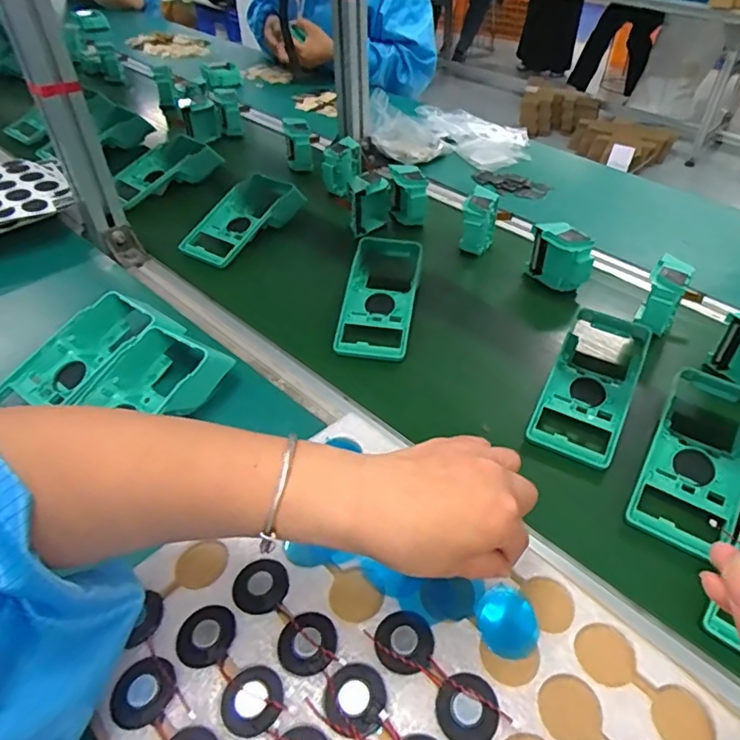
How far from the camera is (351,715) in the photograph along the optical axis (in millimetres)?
305

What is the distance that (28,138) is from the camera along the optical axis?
115.4 cm

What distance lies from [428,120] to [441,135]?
0.04 meters

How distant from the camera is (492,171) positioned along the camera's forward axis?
3.257 ft

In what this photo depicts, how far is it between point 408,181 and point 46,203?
1.716 feet

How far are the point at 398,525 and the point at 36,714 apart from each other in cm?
18.7

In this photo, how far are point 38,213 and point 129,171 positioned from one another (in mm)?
198

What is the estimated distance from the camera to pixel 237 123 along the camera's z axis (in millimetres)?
1159

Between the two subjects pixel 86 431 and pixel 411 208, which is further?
pixel 411 208

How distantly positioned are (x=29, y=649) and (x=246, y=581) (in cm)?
11.5

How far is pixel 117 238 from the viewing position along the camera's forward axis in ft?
2.56

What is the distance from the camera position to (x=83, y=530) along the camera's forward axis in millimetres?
271

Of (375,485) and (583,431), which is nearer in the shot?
(375,485)

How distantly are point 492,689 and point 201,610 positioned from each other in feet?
0.59

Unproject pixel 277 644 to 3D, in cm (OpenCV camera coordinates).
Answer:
(-5.3, 16.1, 33.6)

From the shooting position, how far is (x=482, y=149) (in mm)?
1026

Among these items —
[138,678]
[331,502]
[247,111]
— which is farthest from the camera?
[247,111]

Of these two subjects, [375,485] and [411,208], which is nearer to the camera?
[375,485]

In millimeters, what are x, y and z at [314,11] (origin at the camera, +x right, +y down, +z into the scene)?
(-141, -931, 1406)

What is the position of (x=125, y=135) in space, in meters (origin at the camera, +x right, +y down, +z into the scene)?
(-0.474, -0.462, 1.102)

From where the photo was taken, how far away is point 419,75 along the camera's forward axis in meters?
1.45

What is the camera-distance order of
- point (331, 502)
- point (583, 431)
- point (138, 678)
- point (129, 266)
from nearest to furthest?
point (331, 502), point (138, 678), point (583, 431), point (129, 266)

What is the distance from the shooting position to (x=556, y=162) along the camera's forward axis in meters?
1.07
